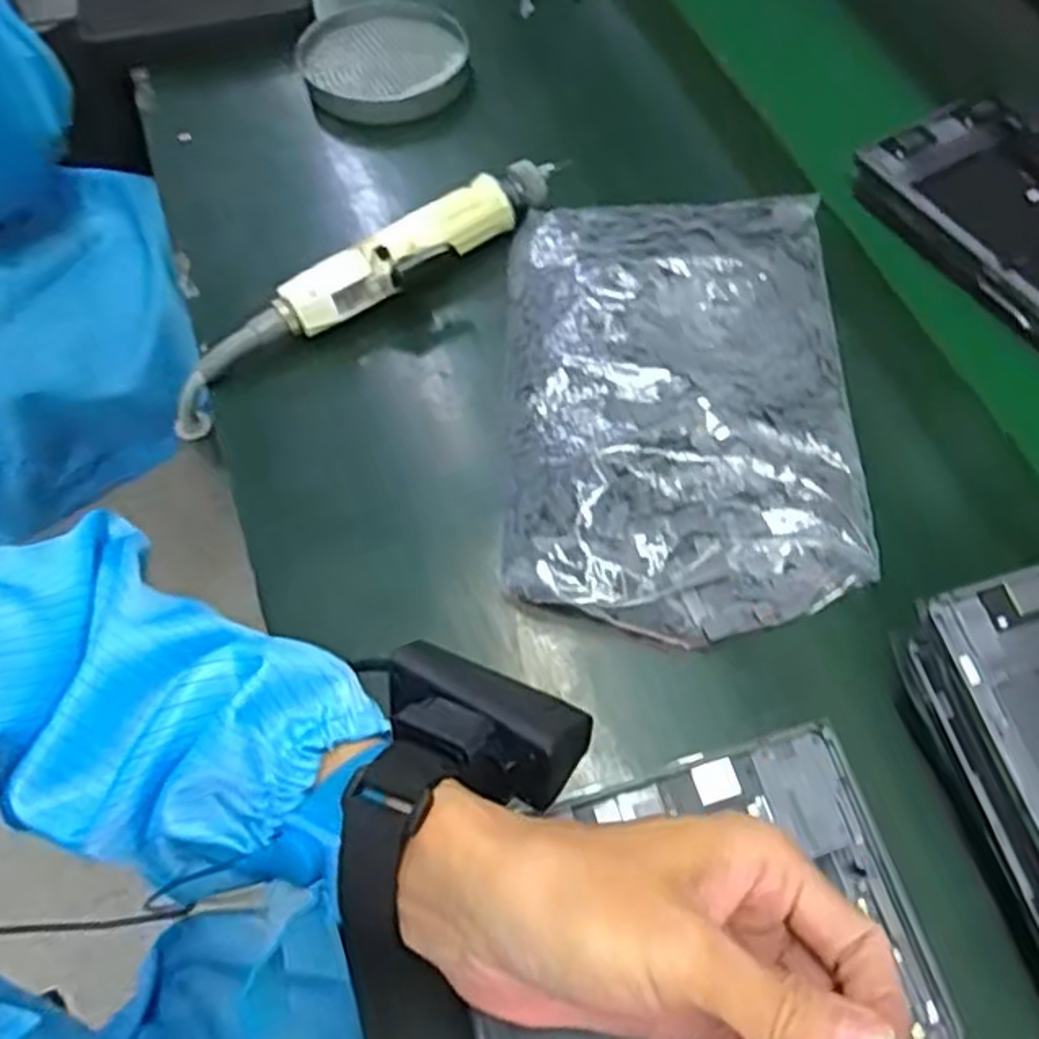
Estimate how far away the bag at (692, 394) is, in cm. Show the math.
Edge pixels: (689, 205), (689, 647)
True size across the line of sight ~ 23.8 cm
Apparent size = 647 - 205 = 442 px
Focal length ~ 910 px
Depth = focal length * true size / apparent size = 910 * 23.8 / 442 = 49.0 cm
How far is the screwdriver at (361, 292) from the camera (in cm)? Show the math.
Edge pixels: (176, 415), (553, 161)
True size across the line of sight ~ 26.3 cm
Apparent size = sqrt((553 - 176)**2 + (415 - 161)**2) = 455 px
Depth = focal length * true size / apparent size = 910 * 26.3 / 455 = 52.6 cm
